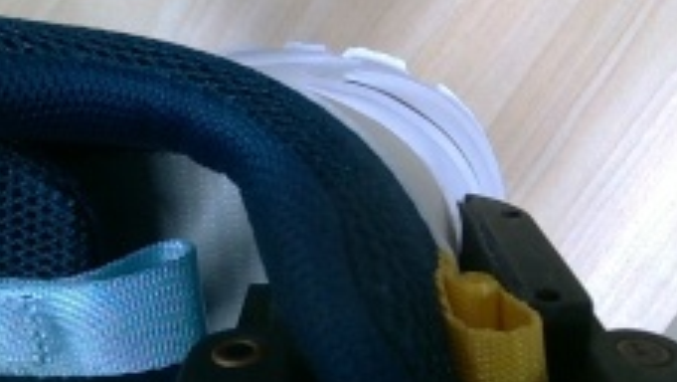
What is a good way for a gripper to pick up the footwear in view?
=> Gently pinch its padded collar
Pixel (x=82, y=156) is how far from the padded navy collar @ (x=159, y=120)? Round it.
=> About 0.02 metres.
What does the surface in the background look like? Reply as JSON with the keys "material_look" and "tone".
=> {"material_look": "wood grain", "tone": "light"}
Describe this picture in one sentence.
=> A close-up shows a shoe with a padded navy collar, a light blue fabric loop, a yellow fabric tab and a white sole, with black gripper parts at the bottom edge.
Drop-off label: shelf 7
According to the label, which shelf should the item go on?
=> Shelf 7
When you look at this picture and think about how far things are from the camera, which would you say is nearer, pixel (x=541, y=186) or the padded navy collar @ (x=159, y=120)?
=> The padded navy collar @ (x=159, y=120).
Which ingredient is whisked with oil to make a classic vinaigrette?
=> Vinegar
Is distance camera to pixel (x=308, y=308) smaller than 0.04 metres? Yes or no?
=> No.
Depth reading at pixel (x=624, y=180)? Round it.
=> About 0.25 metres.
